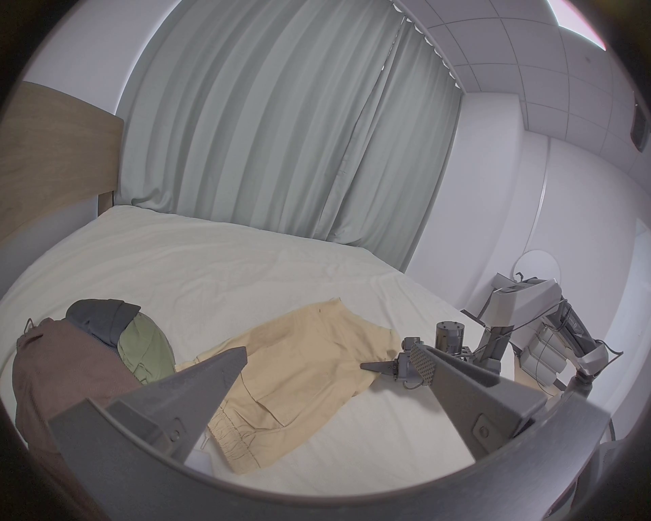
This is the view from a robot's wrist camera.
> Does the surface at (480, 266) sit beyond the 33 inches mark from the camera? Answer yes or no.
yes
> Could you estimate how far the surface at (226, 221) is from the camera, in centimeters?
102.0 centimeters
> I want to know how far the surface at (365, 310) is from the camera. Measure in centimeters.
58.8 centimeters
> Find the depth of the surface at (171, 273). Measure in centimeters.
38.2 centimeters
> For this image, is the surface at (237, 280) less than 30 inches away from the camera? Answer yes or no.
yes
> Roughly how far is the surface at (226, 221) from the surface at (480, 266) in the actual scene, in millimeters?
2613 millimeters
